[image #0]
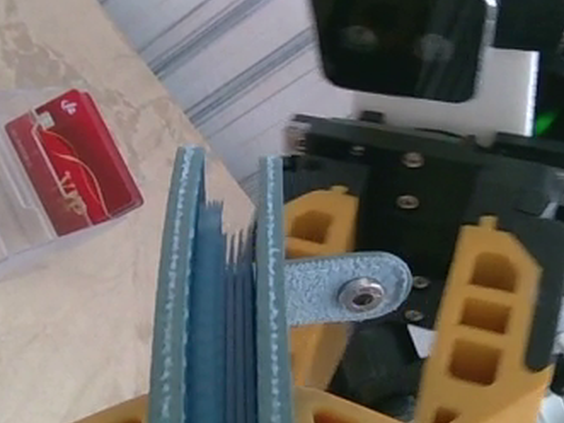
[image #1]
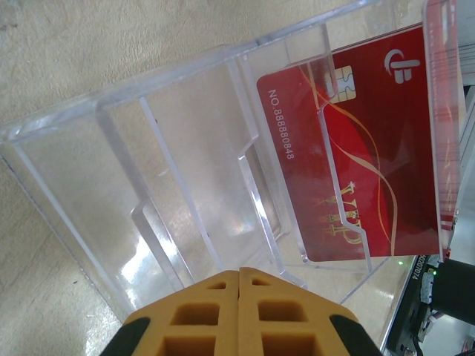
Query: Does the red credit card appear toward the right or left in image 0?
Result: left
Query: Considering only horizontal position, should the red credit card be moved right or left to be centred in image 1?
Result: left
